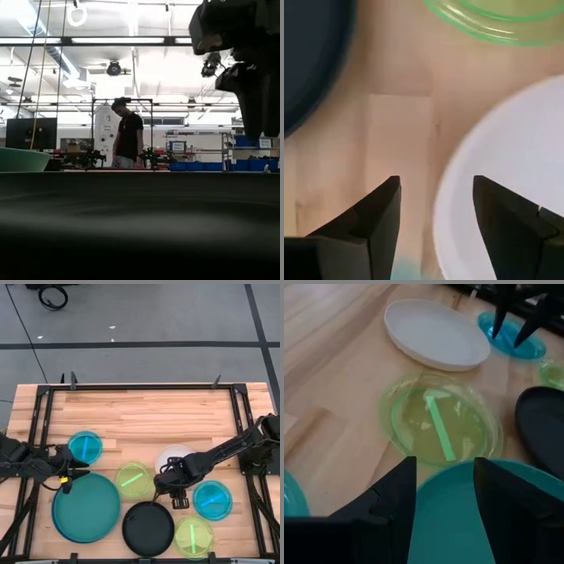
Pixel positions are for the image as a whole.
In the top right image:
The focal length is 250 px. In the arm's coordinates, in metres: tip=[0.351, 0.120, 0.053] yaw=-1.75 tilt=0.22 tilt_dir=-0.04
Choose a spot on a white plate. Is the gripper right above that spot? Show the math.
White plate: at (558, 171)
Going straight down, the gripper lands at: (436, 157)
Error right in the picture ≈ 0.081 m
Error up in the picture ≈ -0.010 m
Picture right, in the arm's axes = (cos(yaw), sin(yaw)) = (cos(-1.75), sin(-1.75)) = (-0.178, -0.984)
Picture up, in the arm's axes = (-sin(yaw), cos(yaw)) = (0.984, -0.178)
Move = error right * picture right + error up * picture up = 0.081 * (-0.178, -0.984) + (-0.010) * (0.984, -0.178) = (-0.024, -0.078) m
Target = tip + move = (0.351, 0.120) + (-0.024, -0.078) = (0.327, 0.042) m
Distance to move = sqrt((-0.024)^2 + (-0.078)^2) = 0.082 m
Lined up (within 0.02 m)? 0.082 >= 0.02, so no
